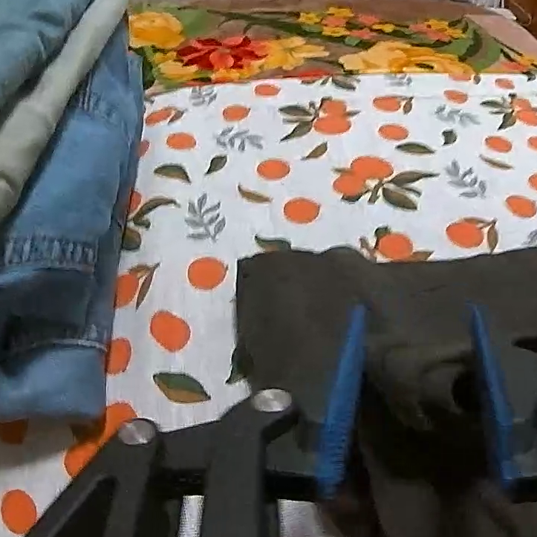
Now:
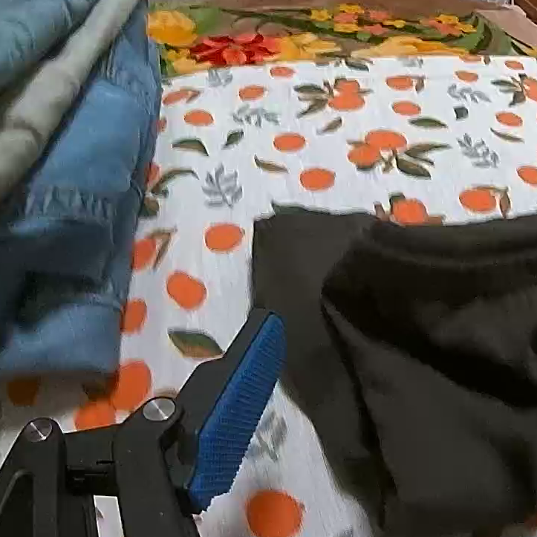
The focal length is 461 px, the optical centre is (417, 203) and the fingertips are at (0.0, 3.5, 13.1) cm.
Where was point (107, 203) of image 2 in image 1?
[87, 248]
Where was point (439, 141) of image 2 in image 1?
[426, 169]
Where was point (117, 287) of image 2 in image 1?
[101, 329]
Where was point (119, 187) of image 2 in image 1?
[100, 228]
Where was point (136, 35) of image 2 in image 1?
[116, 58]
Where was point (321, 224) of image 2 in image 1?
[305, 265]
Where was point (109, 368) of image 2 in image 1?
[95, 411]
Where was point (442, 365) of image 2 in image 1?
[423, 408]
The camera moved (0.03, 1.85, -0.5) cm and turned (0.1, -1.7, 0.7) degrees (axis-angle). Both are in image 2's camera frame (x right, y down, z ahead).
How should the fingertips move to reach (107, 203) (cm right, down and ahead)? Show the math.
Same point in image 1: (87, 248)
Lens distortion: too large to triangulate
Depth by eye: about 15.0 cm
Right of the camera: about -12.1 cm
Down from the camera: about 0.0 cm
Offset = (right, down, depth) - fingertips = (-12.1, 0.0, 15.0) - (0.0, 3.5, 13.1) = (-12.1, -3.5, 1.9) cm
Would the fingertips close on that exact spot? no
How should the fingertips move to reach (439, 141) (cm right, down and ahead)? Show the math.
Same point in image 1: (426, 169)
Lens distortion: small
Without the rotation = (426, 169) rotated by (-0.1, 1.7, -0.7) degrees = (439, 170)
Parallax in y = 170 - 141 = 29 px
Pixels from centre = 170 - 203 = -33 px
Depth = (focal length * move down - pixels from centre * move ahead) / parallax = (461 * 1.85 - (-33) * (-0.5)) / 29 = (852.85 - 16.5) / 29 = 836.35 / 29 = 28.8 cm
Right of the camera = (x - centre x) * depth / focal length = (439 - 417) * 28.8 / 461 = 1.4 cm
Down from the camera = (y - centre y) * depth / focal length = (141 - 203) * 28.8 / 461 = -3.9 cm
Offset = (right, down, depth) - fingertips = (1.4, -3.9, 28.8) - (0.0, 3.5, 13.1) = (1.4, -7.4, 15.7) cm
Would the fingertips close on that exact spot? no
